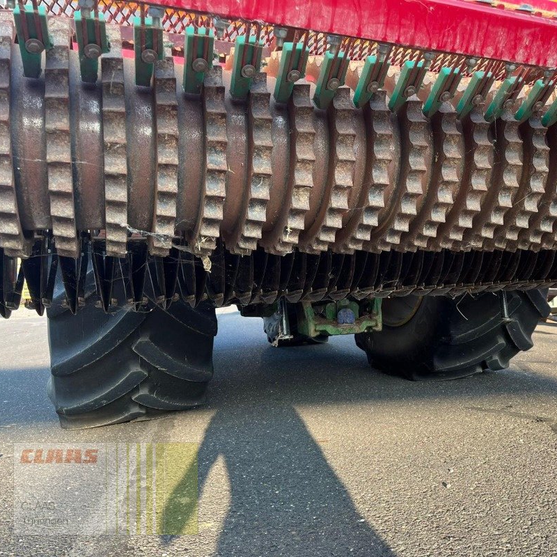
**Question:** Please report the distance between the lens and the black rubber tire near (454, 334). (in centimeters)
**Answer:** 337 centimeters

